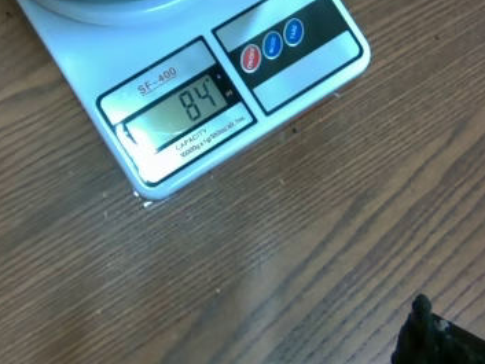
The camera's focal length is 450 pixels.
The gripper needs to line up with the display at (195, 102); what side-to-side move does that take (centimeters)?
Measured sideways from the fingers, the position of the display at (195, 102) is 0.2cm right.

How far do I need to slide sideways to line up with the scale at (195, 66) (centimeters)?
Compared with the fingertips, the scale sits off to the side by 0.2cm right.

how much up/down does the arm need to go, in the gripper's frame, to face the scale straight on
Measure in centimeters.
To line the gripper up with the scale in its own frame, it must move 1.9cm up.

